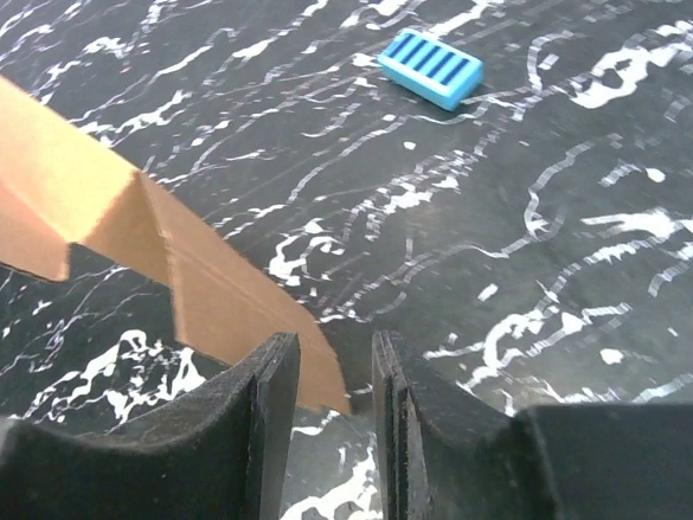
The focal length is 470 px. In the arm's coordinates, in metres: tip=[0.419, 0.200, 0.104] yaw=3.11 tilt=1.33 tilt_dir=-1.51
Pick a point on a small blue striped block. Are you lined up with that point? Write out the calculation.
Small blue striped block: pixel (425, 65)
Where the gripper would land if it went straight down: (398, 393)
Offset right in the picture ≈ 0.030 m
Offset up in the picture ≈ 0.184 m
Picture right, in the arm's axes = (cos(yaw), sin(yaw)) = (cos(3.11), sin(3.11)) = (-1.000, 0.032)
Picture up, in the arm's axes = (-sin(yaw), cos(yaw)) = (-0.032, -1.000)
Move = offset right × picture right + offset up × picture up = 0.030 × (-1.000, 0.032) + 0.184 × (-0.032, -1.000) = (-0.036, -0.183) m
Target = tip + move = (0.419, 0.200) + (-0.036, -0.183) = (0.383, 0.017) m
Length of the move = √((-0.036)² + (-0.183)²) = 0.187 m
Lined up (within 0.02 m)? 0.187 ≥ 0.02, so no
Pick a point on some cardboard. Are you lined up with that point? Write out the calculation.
Cardboard: pixel (55, 190)
Where the gripper would land if it went straight down: (398, 393)
Offset right in the picture ≈ -0.082 m
Offset up in the picture ≈ 0.047 m
Picture right, in the arm's axes = (cos(yaw), sin(yaw)) = (cos(3.11), sin(3.11)) = (-1.000, 0.032)
Picture up, in the arm's axes = (-sin(yaw), cos(yaw)) = (-0.032, -1.000)
Move = offset right × picture right + offset up × picture up = -0.082 × (-1.000, 0.032) + 0.047 × (-0.032, -1.000) = (0.080, -0.050) m
Target = tip + move = (0.419, 0.200) + (0.080, -0.050) = (0.499, 0.150) m
Length of the move = √(0.080² + (-0.050)²) = 0.094 m
Lined up (within 0.02 m)? 0.094 ≥ 0.02, so no
